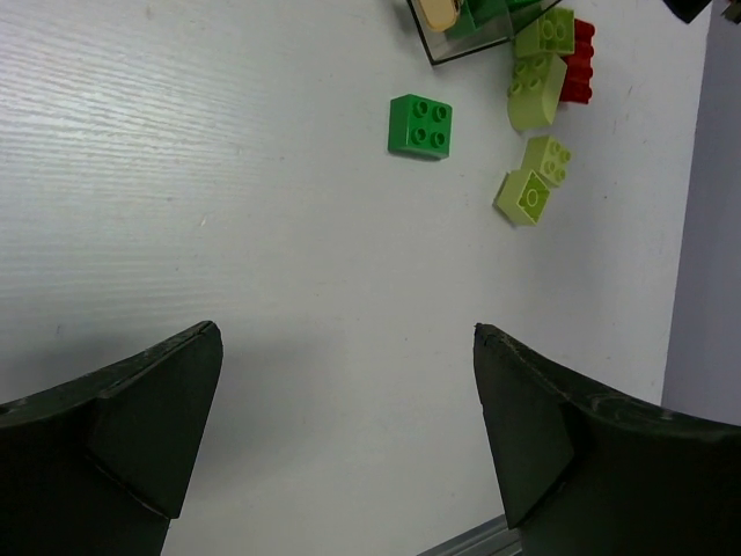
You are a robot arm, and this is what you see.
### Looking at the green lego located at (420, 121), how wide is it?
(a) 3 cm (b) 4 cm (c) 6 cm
b

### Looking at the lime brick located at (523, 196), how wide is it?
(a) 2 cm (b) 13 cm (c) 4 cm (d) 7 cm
c

